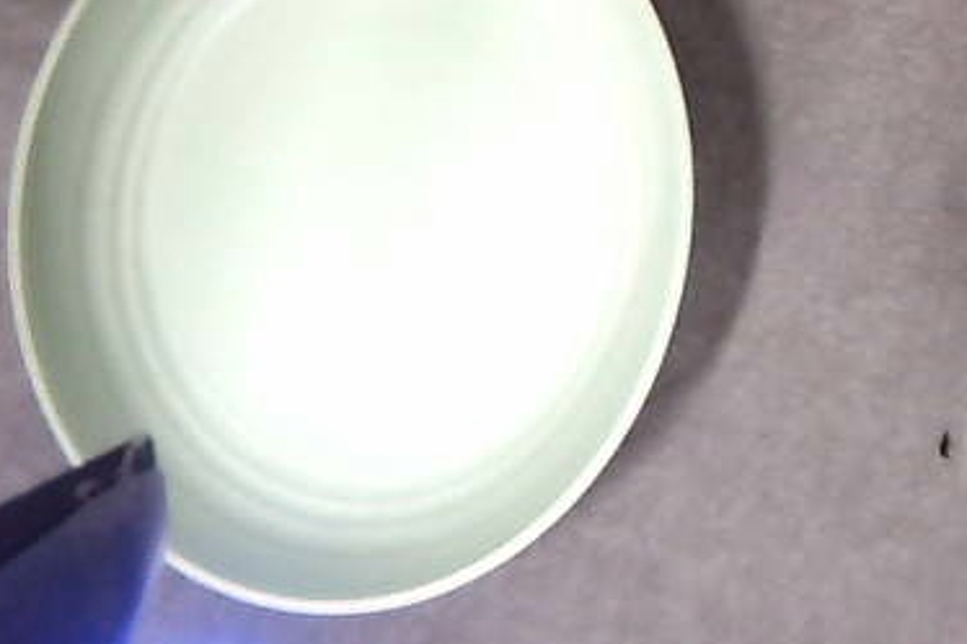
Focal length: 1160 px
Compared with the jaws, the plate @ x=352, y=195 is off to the left.
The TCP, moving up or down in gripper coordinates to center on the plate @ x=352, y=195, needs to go 2.8 cm down.
